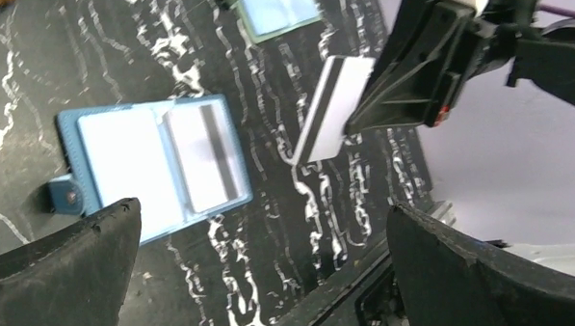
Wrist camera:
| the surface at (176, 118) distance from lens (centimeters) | 33.8 |
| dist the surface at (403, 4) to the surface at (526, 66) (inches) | 4.8 |
